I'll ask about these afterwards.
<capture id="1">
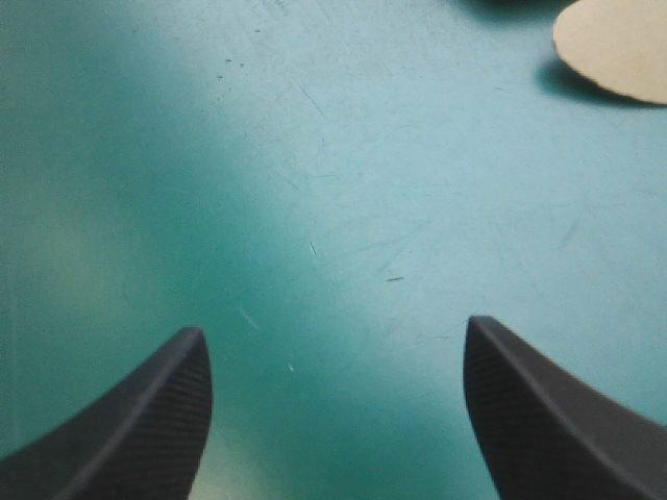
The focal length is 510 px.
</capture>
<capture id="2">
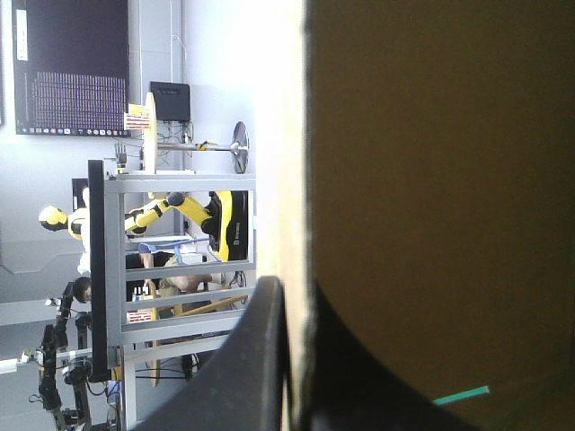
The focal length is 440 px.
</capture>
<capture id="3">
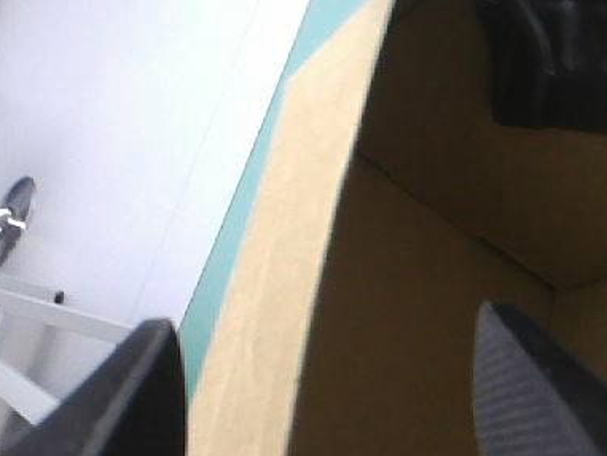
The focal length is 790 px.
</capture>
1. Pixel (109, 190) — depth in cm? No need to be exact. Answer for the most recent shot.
317 cm
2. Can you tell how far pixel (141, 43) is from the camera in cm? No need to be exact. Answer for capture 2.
579 cm
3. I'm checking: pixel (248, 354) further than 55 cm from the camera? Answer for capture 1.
no
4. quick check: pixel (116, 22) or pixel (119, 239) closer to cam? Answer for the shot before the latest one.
pixel (119, 239)
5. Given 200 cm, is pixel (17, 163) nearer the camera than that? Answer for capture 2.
no
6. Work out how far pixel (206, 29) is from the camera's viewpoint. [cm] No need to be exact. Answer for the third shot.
308 cm
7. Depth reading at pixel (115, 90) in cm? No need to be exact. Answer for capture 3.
352 cm
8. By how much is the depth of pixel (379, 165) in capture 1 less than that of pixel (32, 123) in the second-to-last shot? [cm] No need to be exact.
499 cm
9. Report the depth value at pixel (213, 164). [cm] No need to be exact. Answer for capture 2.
476 cm
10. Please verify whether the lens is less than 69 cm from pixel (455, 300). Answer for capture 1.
yes
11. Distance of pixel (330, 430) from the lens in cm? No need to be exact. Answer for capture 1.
28 cm
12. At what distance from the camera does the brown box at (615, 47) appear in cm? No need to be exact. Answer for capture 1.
31 cm
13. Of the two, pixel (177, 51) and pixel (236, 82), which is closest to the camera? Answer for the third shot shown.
pixel (236, 82)
